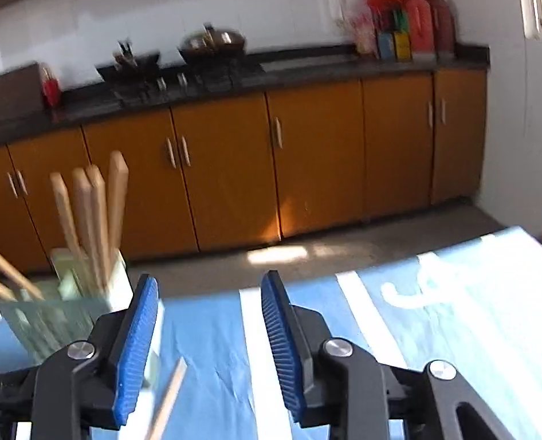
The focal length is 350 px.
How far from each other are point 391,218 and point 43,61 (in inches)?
82.57

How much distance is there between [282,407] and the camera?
0.310 m

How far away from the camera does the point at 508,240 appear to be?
50.1 centimetres

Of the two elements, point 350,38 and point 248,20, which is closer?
point 248,20

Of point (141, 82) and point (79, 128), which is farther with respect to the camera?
point (141, 82)

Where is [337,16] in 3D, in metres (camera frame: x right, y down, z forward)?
(0.416, -1.124, 1.737)

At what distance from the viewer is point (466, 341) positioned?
13.73 inches

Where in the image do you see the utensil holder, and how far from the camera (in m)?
(51, 319), 0.264 m

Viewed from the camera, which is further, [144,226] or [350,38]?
[350,38]

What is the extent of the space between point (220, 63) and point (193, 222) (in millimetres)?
728

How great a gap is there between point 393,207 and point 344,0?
1168mm

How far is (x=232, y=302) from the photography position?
45.1 centimetres

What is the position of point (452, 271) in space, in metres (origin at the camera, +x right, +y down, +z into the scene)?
(0.265, 0.077, 0.463)

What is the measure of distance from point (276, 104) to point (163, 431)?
1.265 meters

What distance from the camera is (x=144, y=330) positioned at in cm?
9.3

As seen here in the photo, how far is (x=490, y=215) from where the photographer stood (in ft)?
5.563

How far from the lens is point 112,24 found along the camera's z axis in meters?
1.535

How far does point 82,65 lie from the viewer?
159.6 centimetres
